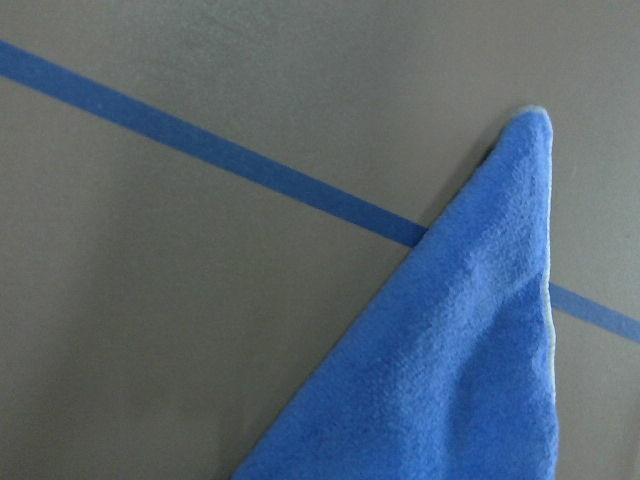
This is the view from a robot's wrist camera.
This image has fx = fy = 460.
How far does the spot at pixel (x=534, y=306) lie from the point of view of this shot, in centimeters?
Depth: 19.0 cm.
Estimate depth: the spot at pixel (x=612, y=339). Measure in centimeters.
22.3 cm, roughly.
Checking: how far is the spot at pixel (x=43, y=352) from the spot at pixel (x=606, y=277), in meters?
approx 0.238 m
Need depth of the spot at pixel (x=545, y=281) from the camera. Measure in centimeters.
Roughly 19.5 cm from the viewpoint.
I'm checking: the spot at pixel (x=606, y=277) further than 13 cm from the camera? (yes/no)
yes
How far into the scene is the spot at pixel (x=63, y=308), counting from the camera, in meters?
Depth: 0.144 m.
